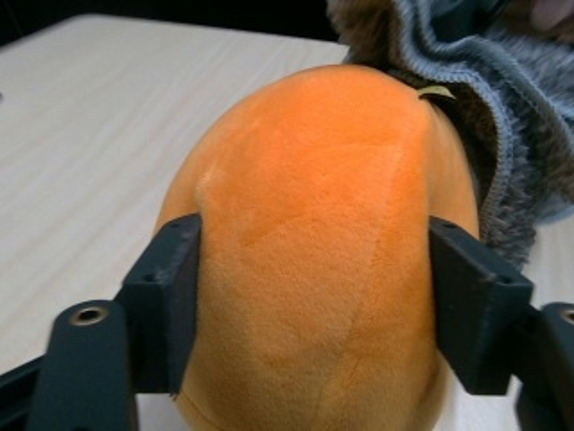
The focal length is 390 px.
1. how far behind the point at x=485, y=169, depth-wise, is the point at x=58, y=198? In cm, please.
12
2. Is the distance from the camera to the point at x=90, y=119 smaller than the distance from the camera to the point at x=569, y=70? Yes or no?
no
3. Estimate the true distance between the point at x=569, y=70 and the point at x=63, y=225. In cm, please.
26
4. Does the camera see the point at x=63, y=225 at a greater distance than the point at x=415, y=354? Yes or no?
yes
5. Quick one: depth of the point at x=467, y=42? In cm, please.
13
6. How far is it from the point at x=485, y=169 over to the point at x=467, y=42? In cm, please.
4
